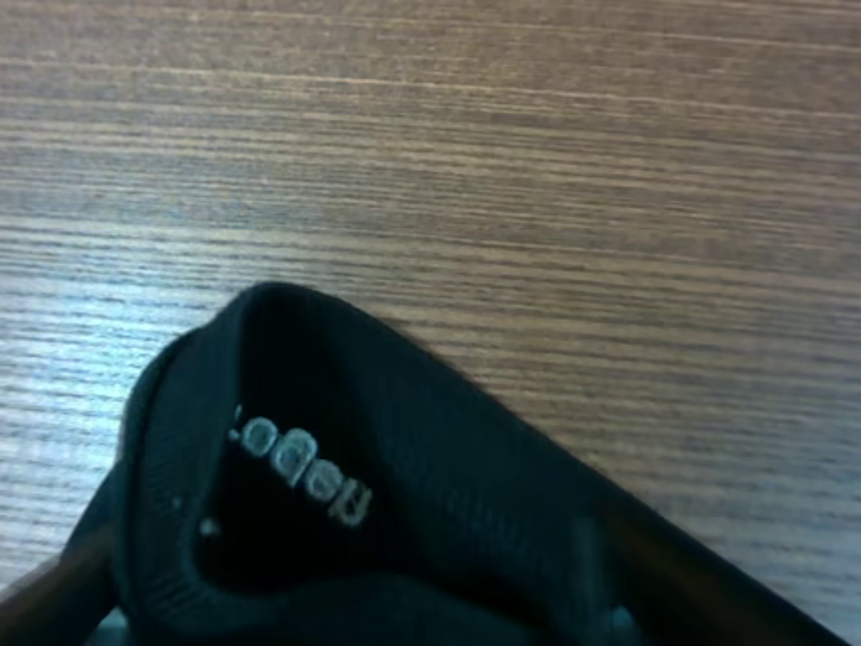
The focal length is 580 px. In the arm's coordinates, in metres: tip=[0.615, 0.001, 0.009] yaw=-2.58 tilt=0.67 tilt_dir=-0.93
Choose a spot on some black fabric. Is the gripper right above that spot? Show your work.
Black fabric: at (481, 558)
Spot straight below the gripper: (373, 527)
Offset right in the picture ~ 0.018 m
Offset up in the picture ~ -0.005 m
Picture right, in the arm's axes = (cos(yaw), sin(yaw)) = (cos(-2.58), sin(-2.58)) = (-0.846, -0.533)
Picture up, in the arm's axes = (-sin(yaw), cos(yaw)) = (0.533, -0.846)
Move = offset right * picture right + offset up * picture up = 0.018 * (-0.846, -0.533) + (-0.005) * (0.533, -0.846) = (-0.018, -0.005) m
Target = tip + move = (0.615, 0.001) + (-0.018, -0.005) = (0.597, -0.004) m
Length of the move = sqrt((-0.018)**2 + (-0.005)**2) = 0.019 m
Lined up (within 0.02 m)? 0.019 < 0.02, so yes
